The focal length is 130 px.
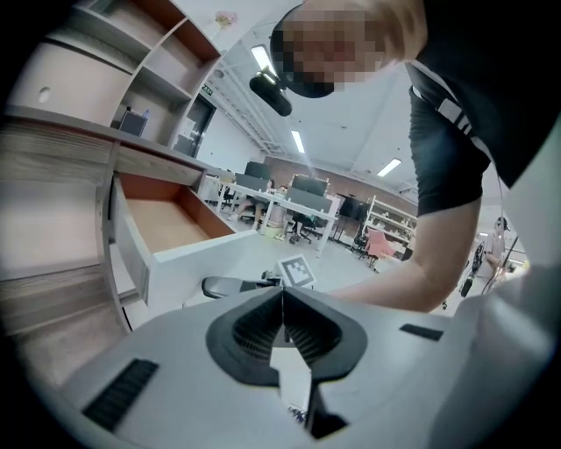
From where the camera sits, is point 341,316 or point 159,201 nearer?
point 341,316

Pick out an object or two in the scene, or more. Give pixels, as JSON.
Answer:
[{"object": "drawer", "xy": [202, 259]}]

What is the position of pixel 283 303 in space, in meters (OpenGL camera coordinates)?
(0.002, -0.064, -0.098)

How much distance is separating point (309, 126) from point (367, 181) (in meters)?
2.712

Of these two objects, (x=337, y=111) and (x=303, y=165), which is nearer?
(x=337, y=111)

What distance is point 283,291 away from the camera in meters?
0.098

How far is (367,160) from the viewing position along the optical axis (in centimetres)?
332.6

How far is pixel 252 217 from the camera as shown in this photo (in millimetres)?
2631

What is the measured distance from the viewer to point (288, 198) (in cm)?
222.8

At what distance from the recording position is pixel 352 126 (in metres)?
2.376

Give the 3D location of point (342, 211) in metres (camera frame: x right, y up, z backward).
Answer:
(1.925, 0.431, -3.932)

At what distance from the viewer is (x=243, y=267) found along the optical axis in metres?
1.237

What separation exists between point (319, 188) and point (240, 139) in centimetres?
331.3

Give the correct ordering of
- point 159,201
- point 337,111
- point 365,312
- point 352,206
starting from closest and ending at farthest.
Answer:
point 365,312 < point 159,201 < point 337,111 < point 352,206

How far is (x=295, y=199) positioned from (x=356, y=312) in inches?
86.68

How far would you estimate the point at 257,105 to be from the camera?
2.693 meters

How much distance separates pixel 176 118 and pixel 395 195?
5.687 meters

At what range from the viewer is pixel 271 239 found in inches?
86.08
